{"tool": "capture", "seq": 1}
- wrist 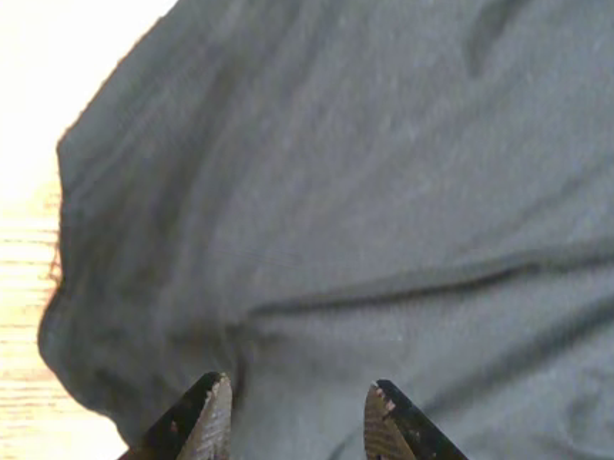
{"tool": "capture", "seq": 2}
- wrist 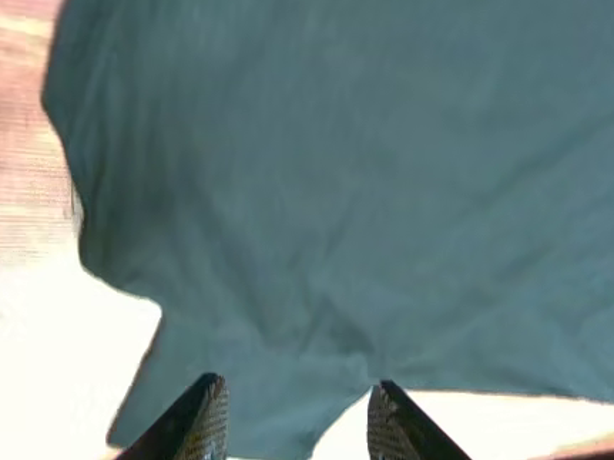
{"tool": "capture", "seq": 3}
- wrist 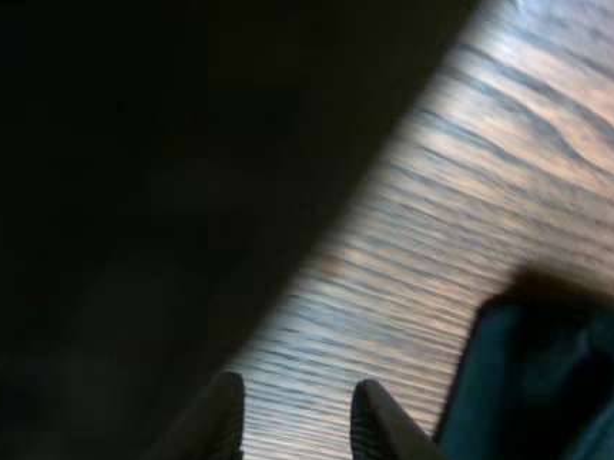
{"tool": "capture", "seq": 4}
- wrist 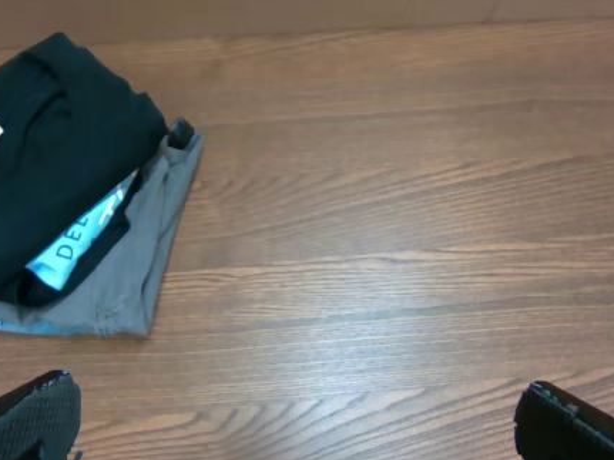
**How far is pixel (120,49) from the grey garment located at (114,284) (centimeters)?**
As the crow flies, pixel (120,49) to the grey garment located at (114,284) is 41.0cm.

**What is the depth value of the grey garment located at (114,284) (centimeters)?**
The z-distance from the camera to the grey garment located at (114,284) is 46.4cm.

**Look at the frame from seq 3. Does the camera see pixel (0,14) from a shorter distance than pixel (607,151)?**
Yes

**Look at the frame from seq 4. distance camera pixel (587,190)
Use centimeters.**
The photo places pixel (587,190) at a depth of 63.1cm.

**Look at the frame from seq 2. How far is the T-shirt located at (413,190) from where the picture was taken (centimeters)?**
Along the camera's viewing axis, the T-shirt located at (413,190) is 32.1cm out.

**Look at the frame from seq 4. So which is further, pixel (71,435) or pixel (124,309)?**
Between pixel (71,435) and pixel (124,309), the greater distance from the camera belongs to pixel (124,309).

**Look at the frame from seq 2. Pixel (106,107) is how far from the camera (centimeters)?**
Pixel (106,107) has a depth from the camera of 24.7cm.

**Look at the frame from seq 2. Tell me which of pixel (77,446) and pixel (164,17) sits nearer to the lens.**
Of pixel (77,446) and pixel (164,17), the shallower in depth is pixel (164,17).

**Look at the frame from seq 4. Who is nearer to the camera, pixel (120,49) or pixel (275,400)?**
Between pixel (275,400) and pixel (120,49), the nearer to the camera turns out to be pixel (275,400).

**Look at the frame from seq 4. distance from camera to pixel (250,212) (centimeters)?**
Pixel (250,212) sits 59.5cm from the camera.

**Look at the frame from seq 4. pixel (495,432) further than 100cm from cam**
No

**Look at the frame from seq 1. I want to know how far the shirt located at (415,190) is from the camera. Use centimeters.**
The photo places the shirt located at (415,190) at a depth of 22.9cm.

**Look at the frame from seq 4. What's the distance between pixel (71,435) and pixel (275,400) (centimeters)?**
In the real scene, pixel (71,435) and pixel (275,400) are separated by 43.7cm, point to point.

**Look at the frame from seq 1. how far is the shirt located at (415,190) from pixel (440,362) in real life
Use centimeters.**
The distance separating pixel (440,362) and the shirt located at (415,190) is roughly 9.2cm.

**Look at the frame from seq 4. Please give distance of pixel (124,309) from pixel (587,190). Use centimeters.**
The straight-line distance between pixel (124,309) and pixel (587,190) is 60.5cm.

